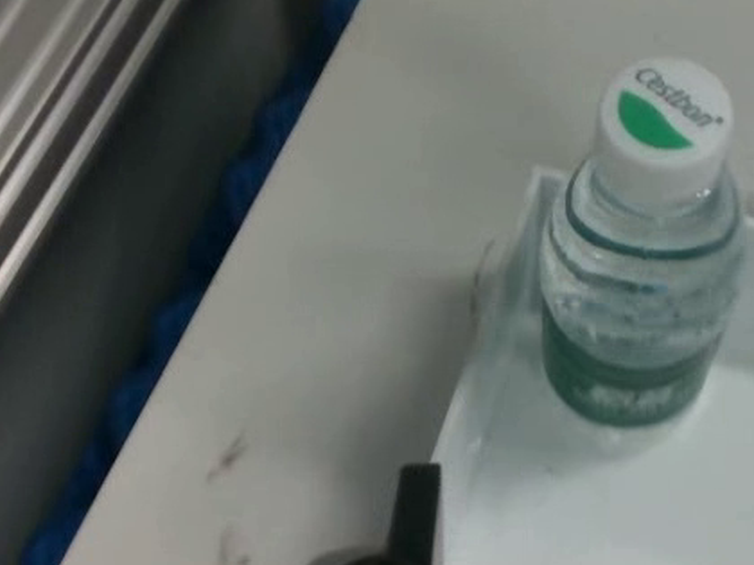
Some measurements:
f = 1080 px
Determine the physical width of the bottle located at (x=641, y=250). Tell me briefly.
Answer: The bottle located at (x=641, y=250) is approximately 5.8 cm in width.
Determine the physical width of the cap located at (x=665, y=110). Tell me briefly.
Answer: The cap located at (x=665, y=110) is approximately 3.3 cm in width.
